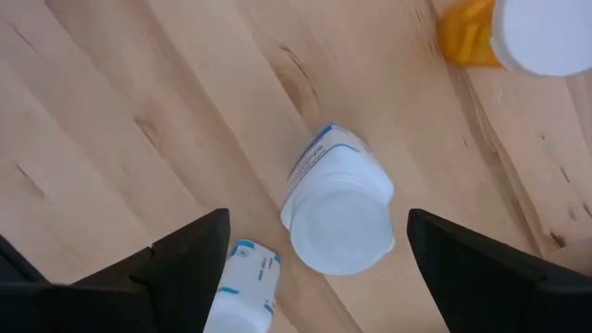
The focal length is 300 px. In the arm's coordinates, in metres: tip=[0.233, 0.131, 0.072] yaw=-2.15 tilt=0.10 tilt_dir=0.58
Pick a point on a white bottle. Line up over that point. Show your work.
White bottle: at (341, 217)
Going straight down, the gripper lands at: (323, 210)
Gap right in the image: about 0.007 m
Gap up in the image: about -0.003 m
Image right, in the arm's axes = (cos(yaw), sin(yaw)) = (cos(-2.15), sin(-2.15)) = (-0.547, -0.837)
Image up, in the arm's axes = (-sin(yaw), cos(yaw)) = (0.837, -0.547)
Move = gap right * image right + gap up * image up = 0.007 * (-0.547, -0.837) + (-0.003) * (0.837, -0.547) = (-0.006, -0.004) m
Target = tip + move = (0.233, 0.131) + (-0.006, -0.004) = (0.227, 0.127) m
Length of the move = sqrt((-0.006)^2 + (-0.004)^2) = 0.007 m
Lined up to begin with (within 0.02 m)? 0.007 < 0.02, so yes
